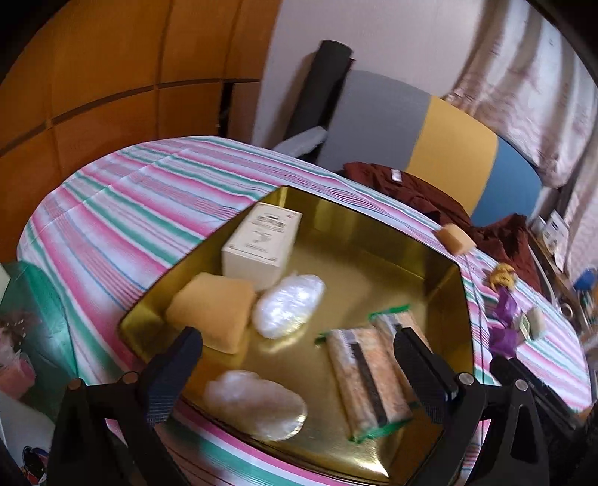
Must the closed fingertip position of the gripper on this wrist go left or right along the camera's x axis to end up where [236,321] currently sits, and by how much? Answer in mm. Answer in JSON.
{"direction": "left", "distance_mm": 46}

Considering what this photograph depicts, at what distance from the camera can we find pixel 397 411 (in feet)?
0.453

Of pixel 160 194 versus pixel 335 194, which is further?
pixel 335 194

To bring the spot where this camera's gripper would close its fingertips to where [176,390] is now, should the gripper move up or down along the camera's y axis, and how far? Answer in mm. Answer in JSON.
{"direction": "down", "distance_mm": 17}

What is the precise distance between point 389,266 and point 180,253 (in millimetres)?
274

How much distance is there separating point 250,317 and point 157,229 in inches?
7.47

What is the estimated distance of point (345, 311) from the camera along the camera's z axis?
0.779 feet

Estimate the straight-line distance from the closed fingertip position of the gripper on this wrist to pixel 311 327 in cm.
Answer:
9.2

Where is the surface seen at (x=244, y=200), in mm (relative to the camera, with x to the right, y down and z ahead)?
(-82, -95, 347)

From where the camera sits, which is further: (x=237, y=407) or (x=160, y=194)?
(x=160, y=194)

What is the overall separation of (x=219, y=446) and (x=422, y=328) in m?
0.246

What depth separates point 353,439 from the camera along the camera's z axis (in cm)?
14.3

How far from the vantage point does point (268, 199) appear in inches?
11.21

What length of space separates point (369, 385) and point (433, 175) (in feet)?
3.188

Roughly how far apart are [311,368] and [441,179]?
3.225 ft

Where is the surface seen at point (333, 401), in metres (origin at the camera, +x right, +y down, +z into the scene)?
(0.031, 0.119, 0.167)

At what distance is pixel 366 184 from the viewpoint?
2.641 ft

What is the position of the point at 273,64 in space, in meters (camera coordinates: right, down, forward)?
(-0.131, -1.125, 0.947)

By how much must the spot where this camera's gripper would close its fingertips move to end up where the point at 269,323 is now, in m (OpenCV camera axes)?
(-0.021, 0.014, 0.042)

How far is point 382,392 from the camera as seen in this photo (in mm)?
149

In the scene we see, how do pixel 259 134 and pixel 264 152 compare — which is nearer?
pixel 264 152

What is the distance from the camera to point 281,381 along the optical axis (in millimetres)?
173

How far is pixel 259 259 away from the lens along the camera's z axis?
196 mm

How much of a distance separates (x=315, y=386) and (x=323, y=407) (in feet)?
0.067

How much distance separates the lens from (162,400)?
6.2cm

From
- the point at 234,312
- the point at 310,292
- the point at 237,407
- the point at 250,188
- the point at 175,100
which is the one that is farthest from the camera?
the point at 175,100

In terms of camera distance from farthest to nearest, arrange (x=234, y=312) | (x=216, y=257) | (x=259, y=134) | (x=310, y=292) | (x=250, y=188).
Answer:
(x=259, y=134)
(x=250, y=188)
(x=216, y=257)
(x=310, y=292)
(x=234, y=312)
